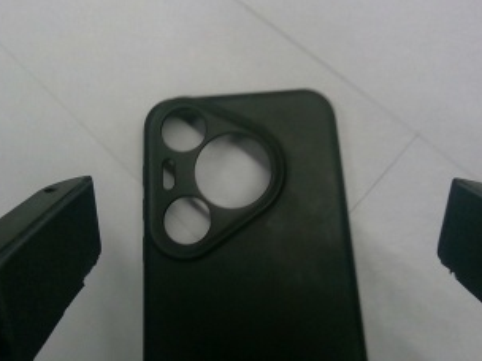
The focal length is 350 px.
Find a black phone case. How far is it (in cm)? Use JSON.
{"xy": [251, 292], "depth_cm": 12.6}
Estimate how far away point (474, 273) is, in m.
0.081
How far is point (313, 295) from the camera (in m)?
0.125
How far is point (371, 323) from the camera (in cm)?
12.8
